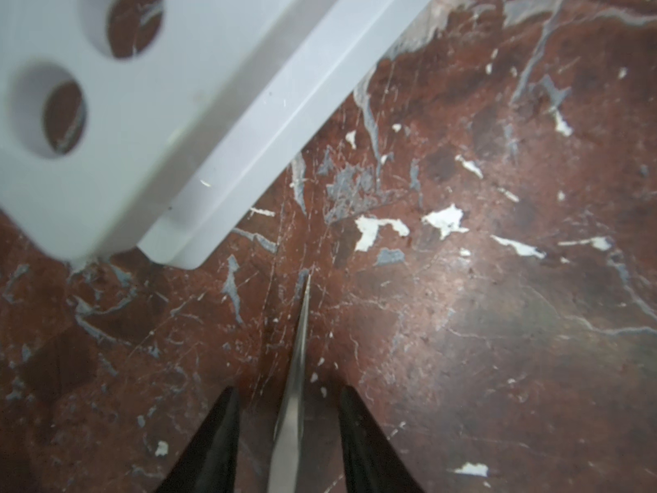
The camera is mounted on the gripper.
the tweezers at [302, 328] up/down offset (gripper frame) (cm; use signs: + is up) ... 2
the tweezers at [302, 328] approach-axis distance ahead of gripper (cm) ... 1
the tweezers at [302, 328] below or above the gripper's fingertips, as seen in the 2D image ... above
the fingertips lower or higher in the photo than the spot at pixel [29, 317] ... lower
